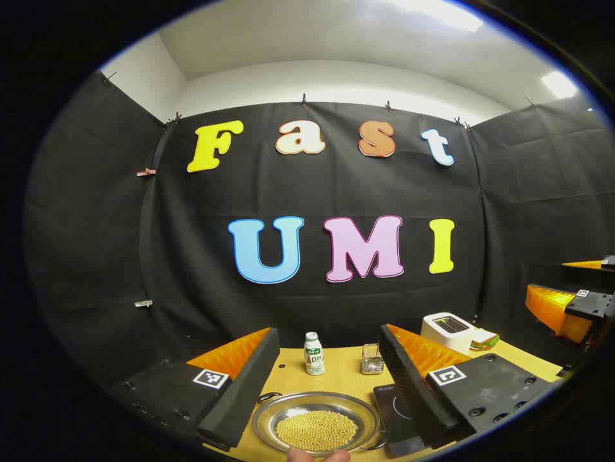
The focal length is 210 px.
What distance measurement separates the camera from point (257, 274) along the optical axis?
0.859 metres

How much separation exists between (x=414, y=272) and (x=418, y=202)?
15.28 inches

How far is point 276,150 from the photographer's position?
3.031 feet

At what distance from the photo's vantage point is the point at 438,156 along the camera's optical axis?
35.67 inches

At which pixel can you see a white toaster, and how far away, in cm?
[447, 332], 46.5 cm

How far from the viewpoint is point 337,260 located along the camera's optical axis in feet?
2.885

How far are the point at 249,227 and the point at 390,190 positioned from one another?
675 mm

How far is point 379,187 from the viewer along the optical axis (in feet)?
2.951

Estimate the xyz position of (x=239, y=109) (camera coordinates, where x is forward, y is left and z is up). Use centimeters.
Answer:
(95.5, 41.4, 80.2)

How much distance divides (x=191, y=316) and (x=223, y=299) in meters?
0.230

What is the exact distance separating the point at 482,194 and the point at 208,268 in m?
1.552

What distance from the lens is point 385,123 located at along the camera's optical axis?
932mm

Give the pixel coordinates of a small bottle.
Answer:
(314, 353)

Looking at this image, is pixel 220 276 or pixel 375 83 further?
pixel 375 83

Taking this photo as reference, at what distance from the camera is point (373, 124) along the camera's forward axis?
3.073 ft

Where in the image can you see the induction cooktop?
(396, 411)

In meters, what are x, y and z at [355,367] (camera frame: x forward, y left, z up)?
(0.572, -0.161, -0.558)

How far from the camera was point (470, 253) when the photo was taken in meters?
0.856

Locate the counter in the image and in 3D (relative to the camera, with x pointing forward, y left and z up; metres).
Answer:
(344, 378), at (0.507, -0.112, -0.559)

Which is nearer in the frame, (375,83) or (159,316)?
(159,316)

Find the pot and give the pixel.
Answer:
(317, 420)
